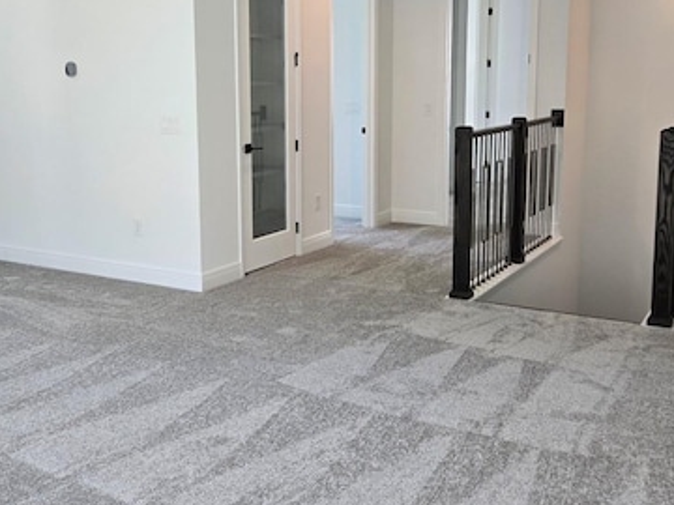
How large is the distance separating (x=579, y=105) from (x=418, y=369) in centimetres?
411

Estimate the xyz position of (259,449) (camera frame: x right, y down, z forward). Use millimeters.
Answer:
(-293, 733, 2930)

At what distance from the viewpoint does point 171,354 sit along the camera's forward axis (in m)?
3.91

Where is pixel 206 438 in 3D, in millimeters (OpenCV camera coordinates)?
(-504, 715, 3015)

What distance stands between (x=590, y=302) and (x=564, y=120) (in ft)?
6.08

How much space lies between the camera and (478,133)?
482cm

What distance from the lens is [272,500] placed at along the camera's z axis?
2592 mm

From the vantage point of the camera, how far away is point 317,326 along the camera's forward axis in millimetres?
4361

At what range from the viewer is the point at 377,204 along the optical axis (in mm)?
7227

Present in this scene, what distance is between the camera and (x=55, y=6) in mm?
5210

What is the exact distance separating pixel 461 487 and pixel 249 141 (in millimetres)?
3241

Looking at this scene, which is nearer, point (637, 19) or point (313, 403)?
point (313, 403)

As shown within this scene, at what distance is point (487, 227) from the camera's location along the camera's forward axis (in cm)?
527

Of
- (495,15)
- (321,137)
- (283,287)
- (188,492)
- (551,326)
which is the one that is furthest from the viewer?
(495,15)

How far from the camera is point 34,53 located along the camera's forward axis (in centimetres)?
539

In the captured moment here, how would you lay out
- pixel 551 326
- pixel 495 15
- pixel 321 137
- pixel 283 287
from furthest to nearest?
1. pixel 495 15
2. pixel 321 137
3. pixel 283 287
4. pixel 551 326

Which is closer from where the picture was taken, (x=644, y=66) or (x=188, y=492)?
(x=188, y=492)

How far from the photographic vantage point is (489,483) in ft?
8.92

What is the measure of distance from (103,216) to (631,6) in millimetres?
4848

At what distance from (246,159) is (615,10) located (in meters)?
3.78

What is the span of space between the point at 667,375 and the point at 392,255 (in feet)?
8.90

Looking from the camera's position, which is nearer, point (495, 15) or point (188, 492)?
point (188, 492)

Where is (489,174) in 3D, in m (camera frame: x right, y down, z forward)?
(1.02, -0.53, 5.26)
